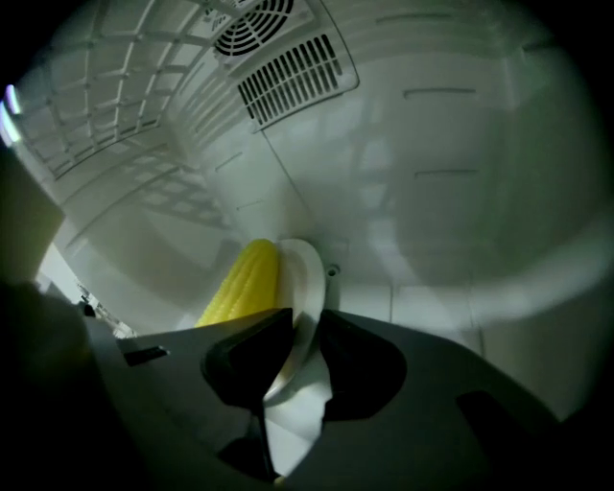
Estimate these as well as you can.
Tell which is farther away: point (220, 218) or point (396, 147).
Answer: point (220, 218)
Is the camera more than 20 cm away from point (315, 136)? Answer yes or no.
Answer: No.
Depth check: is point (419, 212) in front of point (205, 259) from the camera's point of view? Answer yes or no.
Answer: Yes.
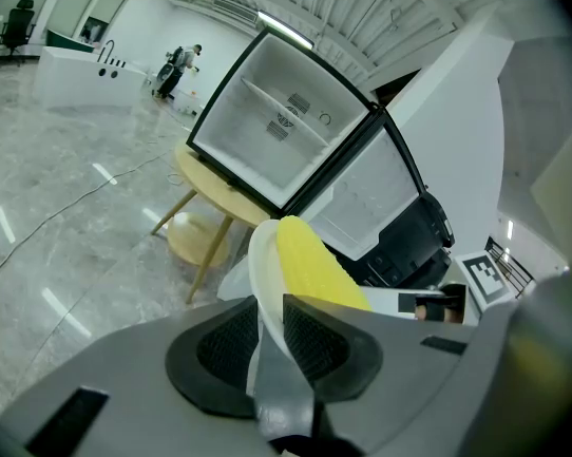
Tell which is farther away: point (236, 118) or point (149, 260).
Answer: point (149, 260)
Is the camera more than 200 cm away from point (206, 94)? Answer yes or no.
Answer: Yes.
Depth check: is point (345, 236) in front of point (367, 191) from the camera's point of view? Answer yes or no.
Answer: No.
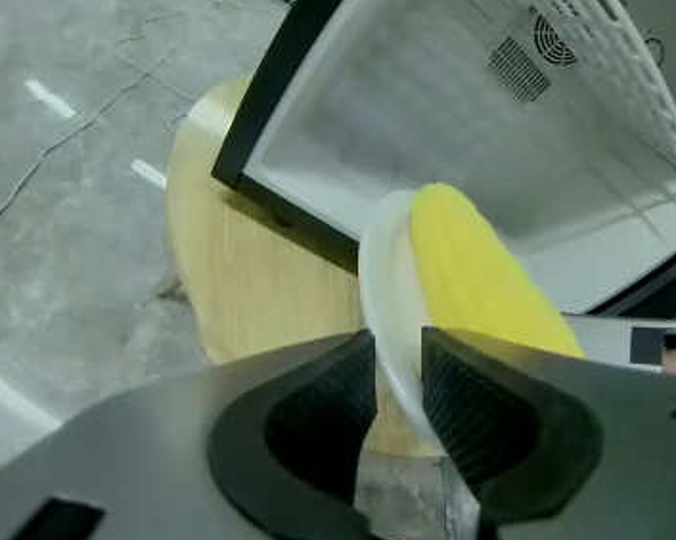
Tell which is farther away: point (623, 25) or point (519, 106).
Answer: point (519, 106)
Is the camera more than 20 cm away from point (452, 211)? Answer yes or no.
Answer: No.
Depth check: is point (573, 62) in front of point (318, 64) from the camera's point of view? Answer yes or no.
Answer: No.
